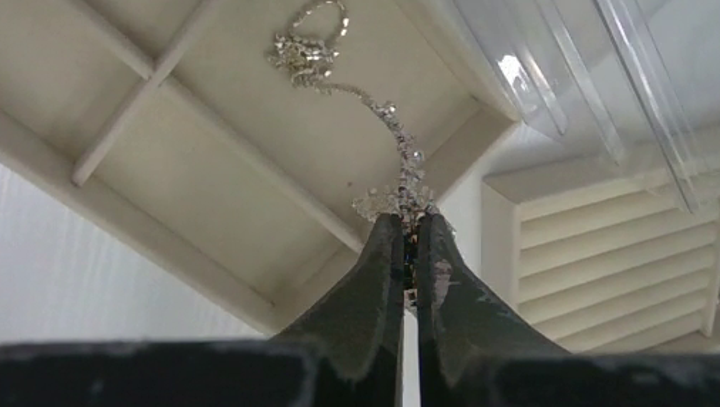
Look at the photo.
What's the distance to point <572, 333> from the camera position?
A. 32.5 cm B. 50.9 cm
A.
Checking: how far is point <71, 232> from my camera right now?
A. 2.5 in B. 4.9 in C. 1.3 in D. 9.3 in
D.
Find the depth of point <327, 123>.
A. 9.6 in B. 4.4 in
A.
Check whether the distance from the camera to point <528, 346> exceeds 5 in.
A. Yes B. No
B.
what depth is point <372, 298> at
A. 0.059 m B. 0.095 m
B.
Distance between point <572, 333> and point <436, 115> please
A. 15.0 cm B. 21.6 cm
A.
